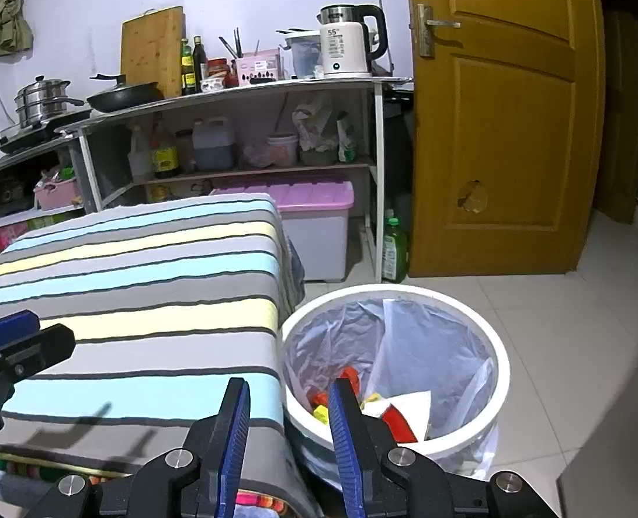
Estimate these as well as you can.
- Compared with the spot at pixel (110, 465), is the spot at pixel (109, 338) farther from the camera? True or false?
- true
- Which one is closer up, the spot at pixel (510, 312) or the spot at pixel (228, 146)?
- the spot at pixel (510, 312)
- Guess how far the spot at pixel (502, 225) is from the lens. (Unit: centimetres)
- around 122.6 centimeters
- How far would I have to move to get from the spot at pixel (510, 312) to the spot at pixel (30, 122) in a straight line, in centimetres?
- around 198.0 centimeters
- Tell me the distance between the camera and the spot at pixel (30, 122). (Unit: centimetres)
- around 104.0 centimeters
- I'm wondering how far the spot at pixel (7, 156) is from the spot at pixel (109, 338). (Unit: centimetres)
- around 136.5 centimeters
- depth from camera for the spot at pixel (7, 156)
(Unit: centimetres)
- around 101.1 centimeters
